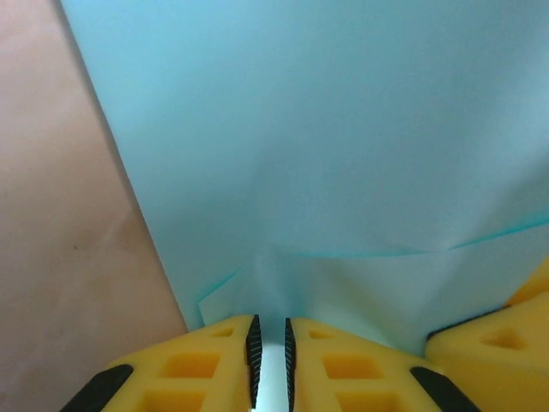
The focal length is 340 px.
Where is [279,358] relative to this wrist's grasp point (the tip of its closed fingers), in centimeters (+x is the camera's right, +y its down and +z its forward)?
(0.2, 0.9, 0.3)

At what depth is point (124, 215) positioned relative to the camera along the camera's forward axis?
71 millimetres

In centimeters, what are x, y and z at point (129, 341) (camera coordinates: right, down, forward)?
(-3.1, 3.0, 7.5)

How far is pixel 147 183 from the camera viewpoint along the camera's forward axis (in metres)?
0.072

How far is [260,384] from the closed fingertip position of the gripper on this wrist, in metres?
0.016

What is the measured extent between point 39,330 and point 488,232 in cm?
9.1

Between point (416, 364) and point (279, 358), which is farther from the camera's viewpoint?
point (279, 358)

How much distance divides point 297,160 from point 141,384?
0.176 ft

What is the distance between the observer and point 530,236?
0.064 metres

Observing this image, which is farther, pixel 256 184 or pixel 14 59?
pixel 256 184

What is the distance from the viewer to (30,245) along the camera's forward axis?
0.062 metres

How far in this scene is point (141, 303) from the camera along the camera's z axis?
7.6cm

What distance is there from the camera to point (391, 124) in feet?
0.227

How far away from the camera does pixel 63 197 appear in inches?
2.52

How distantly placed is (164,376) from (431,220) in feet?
0.204

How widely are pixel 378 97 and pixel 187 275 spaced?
0.058 metres

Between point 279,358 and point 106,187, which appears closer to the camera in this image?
point 106,187

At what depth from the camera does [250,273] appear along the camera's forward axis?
8.6cm

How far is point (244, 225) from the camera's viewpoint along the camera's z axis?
81mm

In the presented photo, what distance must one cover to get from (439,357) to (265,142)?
55 millimetres

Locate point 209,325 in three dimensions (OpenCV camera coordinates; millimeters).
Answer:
(-15, 29, 83)

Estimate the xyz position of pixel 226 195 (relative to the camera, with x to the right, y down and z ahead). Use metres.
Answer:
(-0.010, -0.003, 0.078)

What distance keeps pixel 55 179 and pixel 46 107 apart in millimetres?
13

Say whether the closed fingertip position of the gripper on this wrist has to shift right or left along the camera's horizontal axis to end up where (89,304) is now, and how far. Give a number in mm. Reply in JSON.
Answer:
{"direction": "left", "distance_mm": 38}
